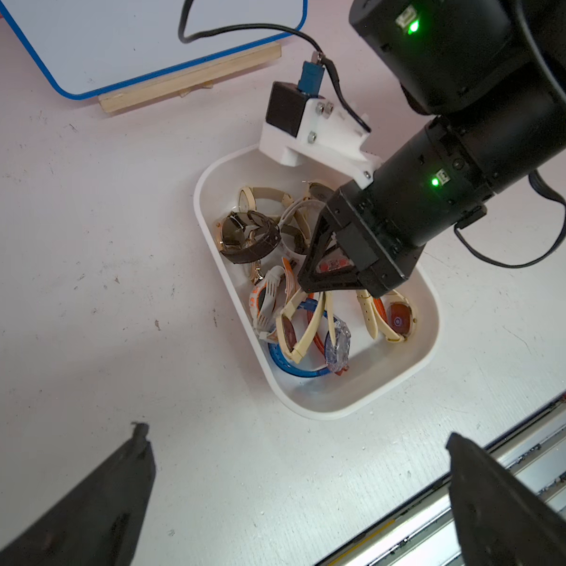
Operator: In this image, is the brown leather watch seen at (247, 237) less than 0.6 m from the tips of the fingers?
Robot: Yes
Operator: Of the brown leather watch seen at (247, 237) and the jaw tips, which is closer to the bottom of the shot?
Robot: The jaw tips
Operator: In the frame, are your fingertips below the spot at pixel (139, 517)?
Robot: No
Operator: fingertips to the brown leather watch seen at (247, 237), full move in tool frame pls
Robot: Left: 0.048 m, then down: 0.024 m, then forward: 0.241 m
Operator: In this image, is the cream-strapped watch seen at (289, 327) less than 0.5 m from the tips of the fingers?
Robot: Yes
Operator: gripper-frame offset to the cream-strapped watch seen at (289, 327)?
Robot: Left: 0.006 m, then down: 0.085 m, then forward: 0.183 m
